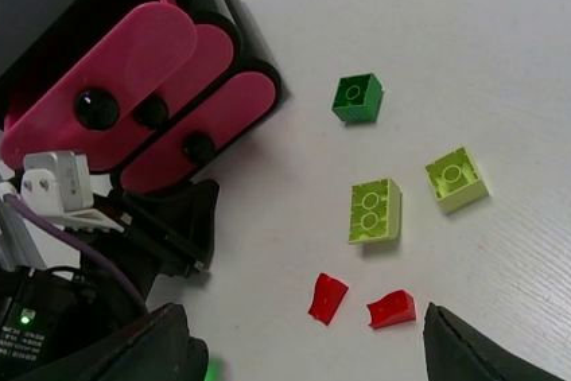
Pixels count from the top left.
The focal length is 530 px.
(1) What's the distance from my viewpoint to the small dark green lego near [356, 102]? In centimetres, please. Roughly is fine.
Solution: That's 43 centimetres.
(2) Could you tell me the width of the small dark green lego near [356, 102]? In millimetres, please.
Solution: 39 millimetres wide.
